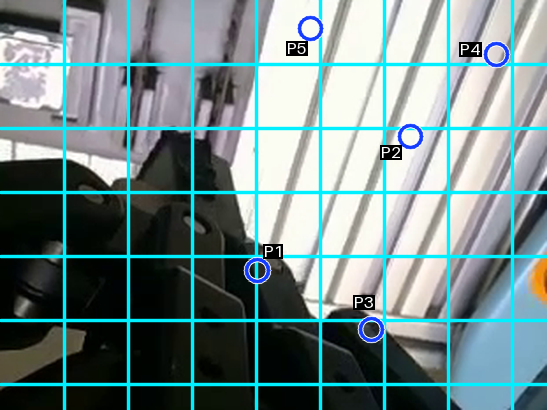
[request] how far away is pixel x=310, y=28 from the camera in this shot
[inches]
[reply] That's 12.7 inches.
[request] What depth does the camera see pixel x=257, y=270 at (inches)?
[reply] 4.7 inches or so.
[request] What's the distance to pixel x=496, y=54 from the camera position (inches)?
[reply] 13.2 inches, roughly.
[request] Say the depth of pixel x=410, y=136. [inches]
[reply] The camera is 13.9 inches from pixel x=410, y=136.
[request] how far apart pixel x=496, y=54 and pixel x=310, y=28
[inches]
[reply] Around 3.4 inches.
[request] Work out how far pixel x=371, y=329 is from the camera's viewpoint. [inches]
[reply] I'd estimate 4.8 inches.
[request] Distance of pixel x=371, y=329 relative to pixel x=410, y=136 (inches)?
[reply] The distance is about 9.6 inches.
